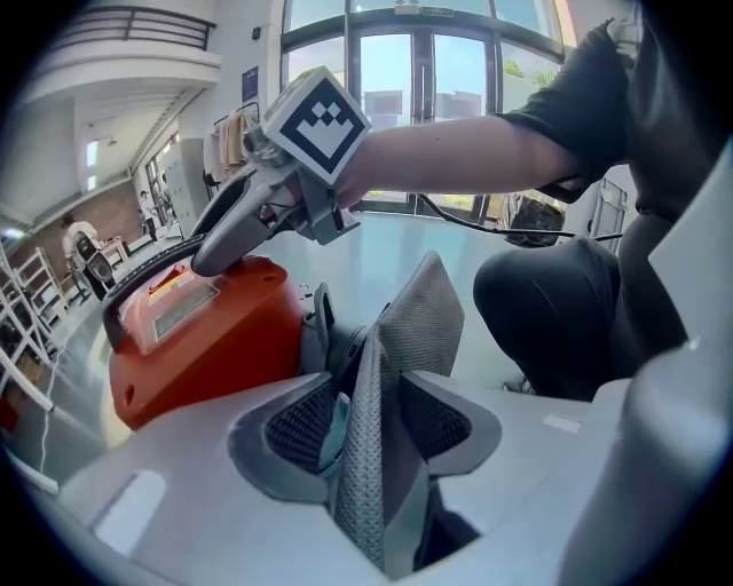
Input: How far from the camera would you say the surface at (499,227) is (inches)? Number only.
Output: 63.6
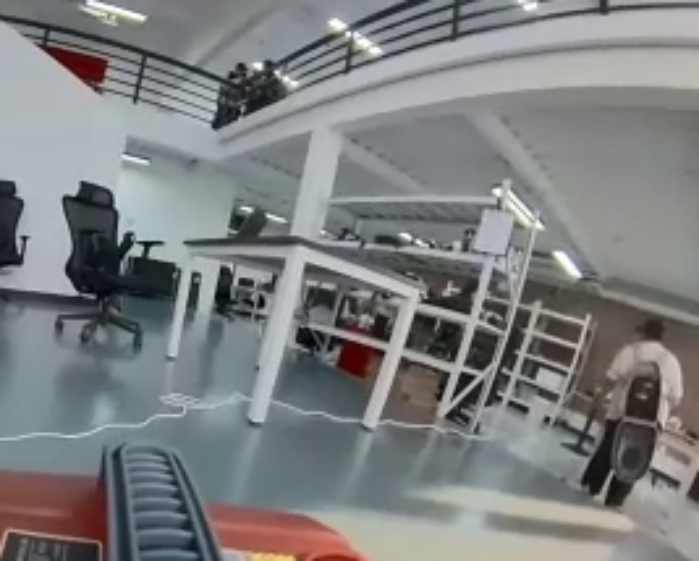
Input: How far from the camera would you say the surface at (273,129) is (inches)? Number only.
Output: 190.3
